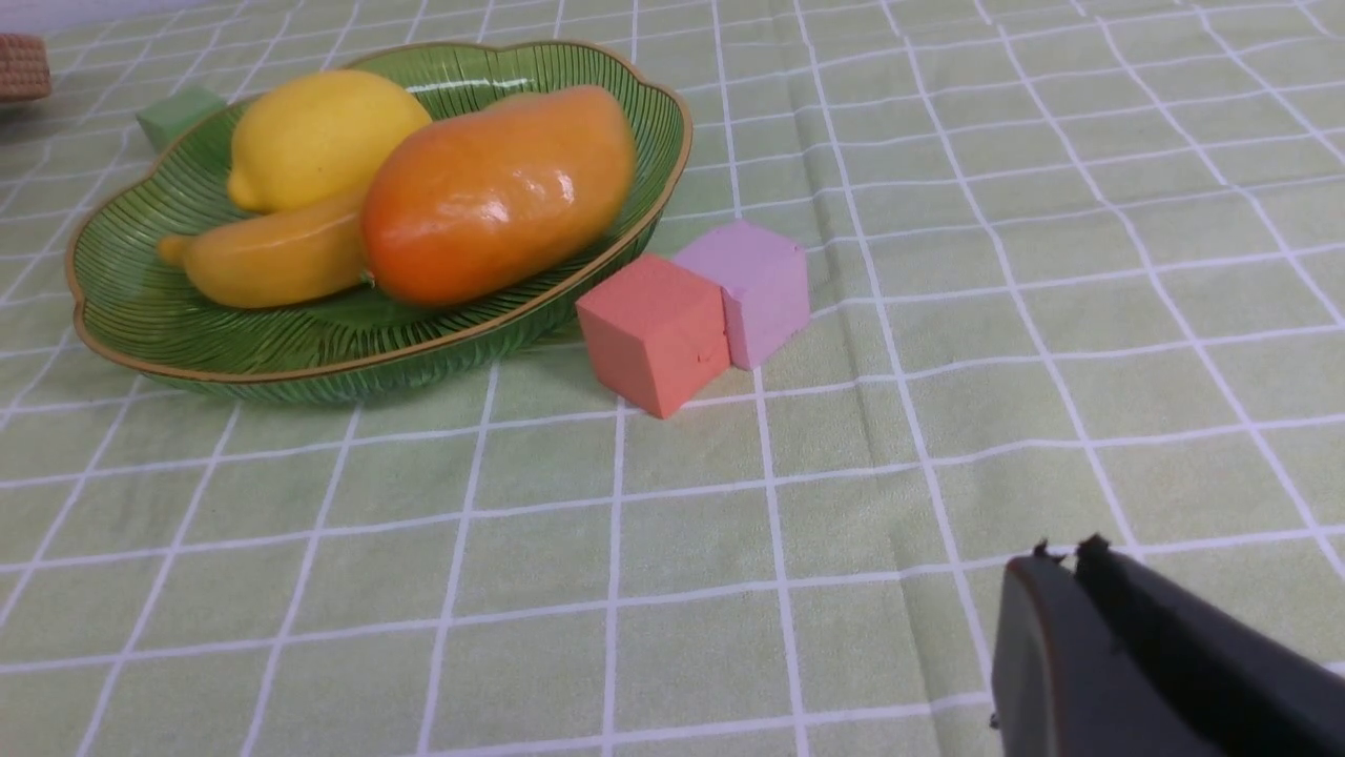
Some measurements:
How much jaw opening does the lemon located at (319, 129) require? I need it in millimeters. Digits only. 49
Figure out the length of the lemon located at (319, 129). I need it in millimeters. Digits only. 78
